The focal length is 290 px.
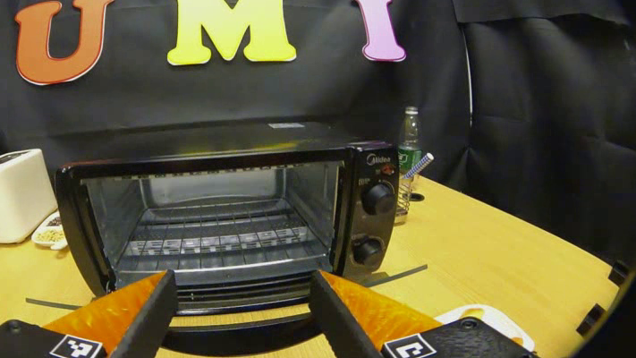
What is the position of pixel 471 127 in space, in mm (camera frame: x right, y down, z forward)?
(573, -194, 919)

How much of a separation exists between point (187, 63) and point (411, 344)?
0.682 m

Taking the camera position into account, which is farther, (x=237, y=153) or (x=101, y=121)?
(x=101, y=121)

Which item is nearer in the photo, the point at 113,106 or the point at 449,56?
the point at 113,106

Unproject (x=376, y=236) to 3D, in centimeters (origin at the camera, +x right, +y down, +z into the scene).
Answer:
(6.1, 6.6, 28.2)

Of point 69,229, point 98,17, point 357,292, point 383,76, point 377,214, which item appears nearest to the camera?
point 357,292

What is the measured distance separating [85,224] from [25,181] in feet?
1.014

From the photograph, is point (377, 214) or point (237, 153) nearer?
point (237, 153)

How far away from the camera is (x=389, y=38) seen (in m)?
0.738

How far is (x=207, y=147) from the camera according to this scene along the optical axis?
0.765ft

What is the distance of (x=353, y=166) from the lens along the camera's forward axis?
0.830ft

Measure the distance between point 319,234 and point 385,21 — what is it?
750 millimetres

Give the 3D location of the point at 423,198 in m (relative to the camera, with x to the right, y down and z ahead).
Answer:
(0.222, 0.046, 0.568)

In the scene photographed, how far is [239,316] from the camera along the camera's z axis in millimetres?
249

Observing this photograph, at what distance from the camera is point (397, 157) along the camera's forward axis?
10.33 inches

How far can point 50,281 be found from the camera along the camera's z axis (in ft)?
0.724

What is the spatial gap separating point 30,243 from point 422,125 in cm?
102.2

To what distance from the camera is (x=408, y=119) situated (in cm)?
58.7

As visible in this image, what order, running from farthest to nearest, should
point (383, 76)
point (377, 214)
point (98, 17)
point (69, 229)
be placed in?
point (383, 76) > point (98, 17) > point (377, 214) > point (69, 229)

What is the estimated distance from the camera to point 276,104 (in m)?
0.655

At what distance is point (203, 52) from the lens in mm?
564

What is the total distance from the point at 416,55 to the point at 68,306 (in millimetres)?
1024

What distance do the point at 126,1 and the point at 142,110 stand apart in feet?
1.110
